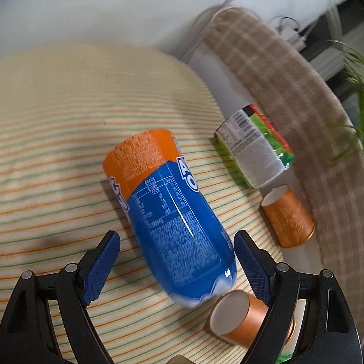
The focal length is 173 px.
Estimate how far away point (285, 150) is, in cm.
18.2
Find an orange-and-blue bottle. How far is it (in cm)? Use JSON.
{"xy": [172, 212], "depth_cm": 10.1}
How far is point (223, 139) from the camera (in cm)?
21.4
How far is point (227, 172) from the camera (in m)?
0.231
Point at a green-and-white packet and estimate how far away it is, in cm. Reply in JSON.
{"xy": [255, 148], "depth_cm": 18.8}
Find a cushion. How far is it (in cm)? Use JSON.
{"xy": [306, 92], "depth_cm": 18.2}
